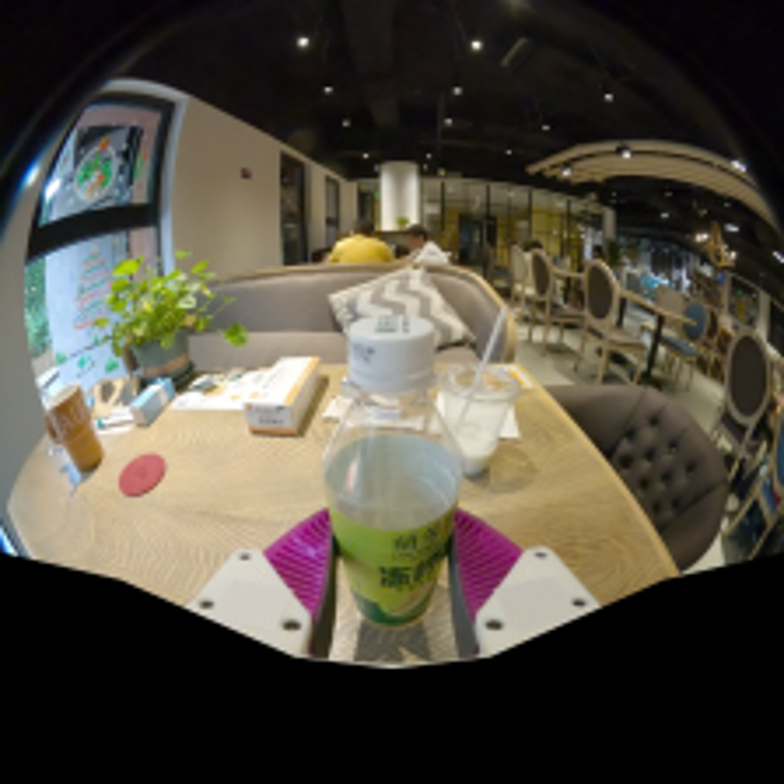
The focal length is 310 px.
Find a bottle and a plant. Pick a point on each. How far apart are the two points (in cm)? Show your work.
Bottle: at (393, 470), depth ≈ 9.1 cm
Plant: at (152, 309), depth ≈ 42.2 cm
Difference across the image ≈ 48.7 cm
Depth difference = 42.2 − 9.1 = 33.1 cm
Total distance = √(difference across the image² + depth difference²) = √(48.7² + 33.1²) = 58.9 cm
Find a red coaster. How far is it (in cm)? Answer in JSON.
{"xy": [145, 470], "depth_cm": 30.7}
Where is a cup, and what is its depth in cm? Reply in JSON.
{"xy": [474, 418], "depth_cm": 29.7}
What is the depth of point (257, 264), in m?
2.606
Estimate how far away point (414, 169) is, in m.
4.041
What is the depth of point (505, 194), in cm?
496.7
